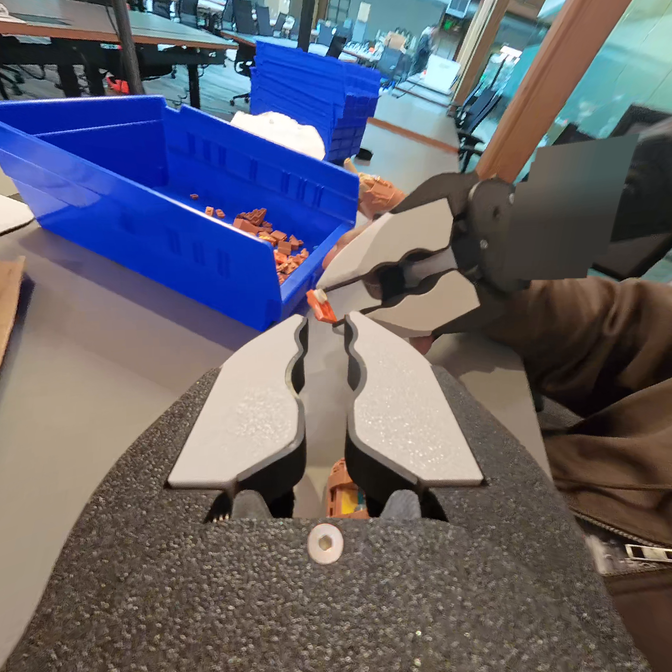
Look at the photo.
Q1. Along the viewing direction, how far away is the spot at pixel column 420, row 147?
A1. ~56.6 in

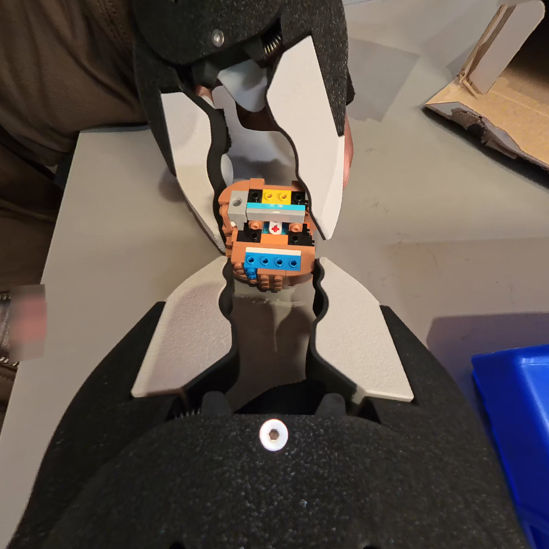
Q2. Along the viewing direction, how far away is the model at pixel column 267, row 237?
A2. ~5.3 in

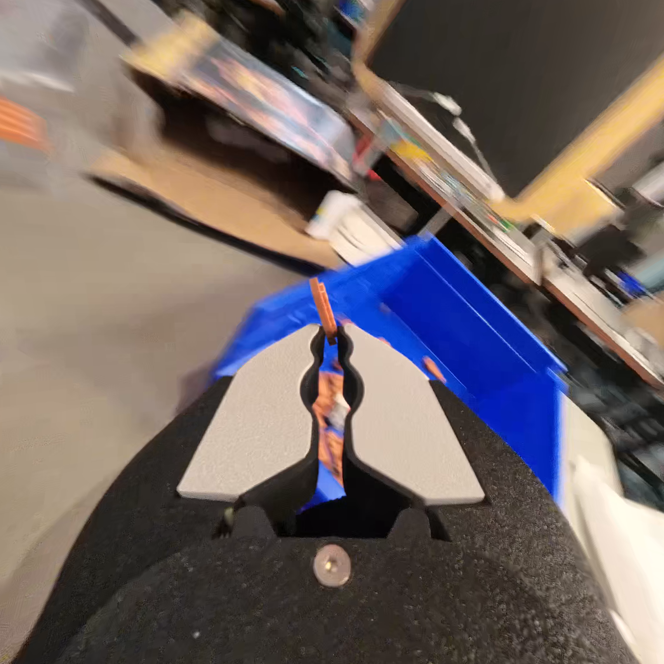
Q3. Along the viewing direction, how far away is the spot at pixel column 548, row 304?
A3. ~61.5 in

